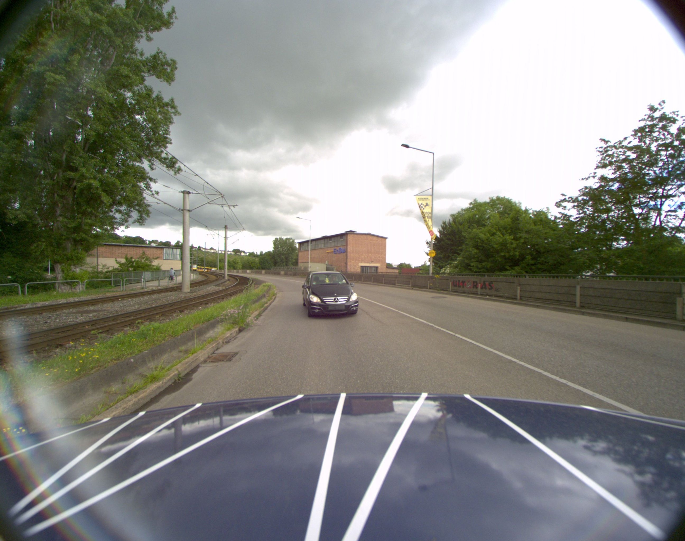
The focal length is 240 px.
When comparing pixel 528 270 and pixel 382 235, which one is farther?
pixel 382 235

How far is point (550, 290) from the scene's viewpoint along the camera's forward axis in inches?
338

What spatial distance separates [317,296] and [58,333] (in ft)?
22.8

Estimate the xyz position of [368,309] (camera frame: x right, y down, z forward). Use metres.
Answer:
(1.04, 1.54, 10.05)

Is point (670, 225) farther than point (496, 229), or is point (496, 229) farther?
point (496, 229)

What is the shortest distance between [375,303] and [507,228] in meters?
14.0

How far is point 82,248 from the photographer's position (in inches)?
630

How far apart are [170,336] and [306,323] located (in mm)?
3690

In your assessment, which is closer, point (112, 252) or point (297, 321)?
point (297, 321)

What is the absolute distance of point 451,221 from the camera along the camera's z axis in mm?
28239

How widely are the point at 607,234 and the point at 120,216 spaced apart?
30092 mm

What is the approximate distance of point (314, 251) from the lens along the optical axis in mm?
59012

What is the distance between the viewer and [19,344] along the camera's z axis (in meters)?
5.59

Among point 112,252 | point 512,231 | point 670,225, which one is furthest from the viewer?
point 112,252

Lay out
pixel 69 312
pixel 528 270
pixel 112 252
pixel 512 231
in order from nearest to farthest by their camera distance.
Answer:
pixel 69 312
pixel 528 270
pixel 512 231
pixel 112 252

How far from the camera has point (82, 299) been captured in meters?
12.9

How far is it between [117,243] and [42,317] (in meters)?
45.3

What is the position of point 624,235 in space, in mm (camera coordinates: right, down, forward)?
(14614, -1970, 12521)

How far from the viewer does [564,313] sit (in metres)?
7.68

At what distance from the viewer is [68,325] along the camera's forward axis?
24.7ft

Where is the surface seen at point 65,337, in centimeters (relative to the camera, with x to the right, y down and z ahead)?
(-743, 172, 642)

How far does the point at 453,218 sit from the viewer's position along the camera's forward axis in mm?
27577

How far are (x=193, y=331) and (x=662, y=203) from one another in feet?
68.8
